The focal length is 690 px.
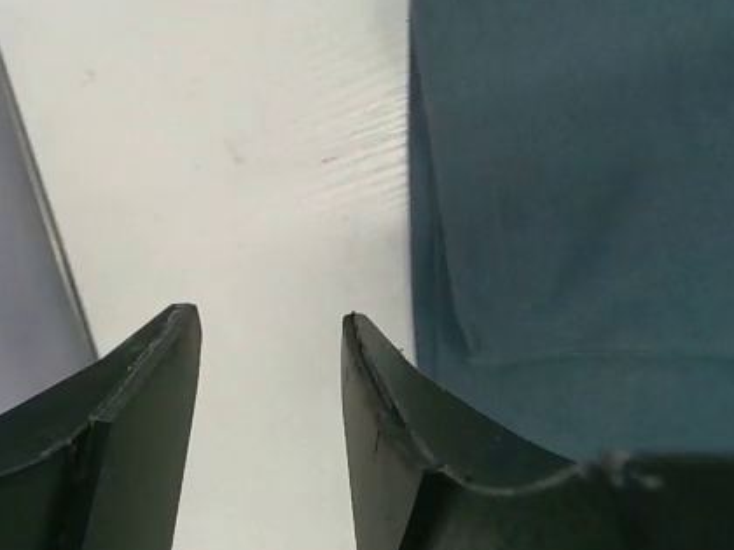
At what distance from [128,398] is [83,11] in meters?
0.251

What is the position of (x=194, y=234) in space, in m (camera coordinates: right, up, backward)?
(-0.075, 0.017, -0.292)

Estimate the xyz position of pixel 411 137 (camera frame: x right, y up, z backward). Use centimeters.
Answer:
(1.6, 5.2, -26.2)

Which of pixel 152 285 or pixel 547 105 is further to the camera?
pixel 152 285

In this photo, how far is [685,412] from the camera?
25.9cm

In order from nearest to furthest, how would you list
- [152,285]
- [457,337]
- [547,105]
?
[547,105], [457,337], [152,285]

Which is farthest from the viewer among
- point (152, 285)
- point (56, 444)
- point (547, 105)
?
point (152, 285)

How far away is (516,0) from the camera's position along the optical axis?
24.4cm

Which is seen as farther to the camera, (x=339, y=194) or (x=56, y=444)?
(x=339, y=194)

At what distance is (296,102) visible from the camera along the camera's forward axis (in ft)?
0.885

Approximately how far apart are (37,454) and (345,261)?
213mm

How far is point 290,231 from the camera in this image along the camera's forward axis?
0.281 meters

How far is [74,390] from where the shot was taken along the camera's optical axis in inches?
3.67

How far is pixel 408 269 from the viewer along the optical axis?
27.3 centimetres

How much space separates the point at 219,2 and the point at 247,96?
0.129ft

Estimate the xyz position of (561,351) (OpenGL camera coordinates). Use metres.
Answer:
(0.071, -0.028, -0.264)

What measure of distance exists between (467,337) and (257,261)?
0.091 meters

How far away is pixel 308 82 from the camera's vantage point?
0.876ft

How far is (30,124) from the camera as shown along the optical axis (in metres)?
0.302

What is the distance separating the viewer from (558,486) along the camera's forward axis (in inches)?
1.49

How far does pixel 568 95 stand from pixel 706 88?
0.140 feet

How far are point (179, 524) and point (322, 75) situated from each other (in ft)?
0.715
